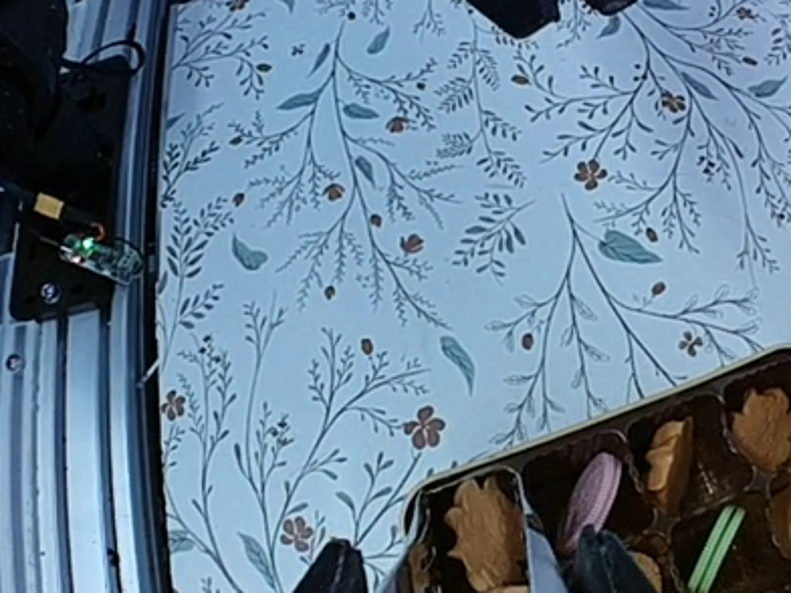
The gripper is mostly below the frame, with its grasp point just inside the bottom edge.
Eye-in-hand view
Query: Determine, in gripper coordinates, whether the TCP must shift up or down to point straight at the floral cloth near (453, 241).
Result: down
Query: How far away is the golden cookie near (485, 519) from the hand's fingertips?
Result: about 15.4 cm
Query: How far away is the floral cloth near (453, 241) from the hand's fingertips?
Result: about 26.6 cm
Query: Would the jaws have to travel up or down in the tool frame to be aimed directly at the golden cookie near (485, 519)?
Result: down
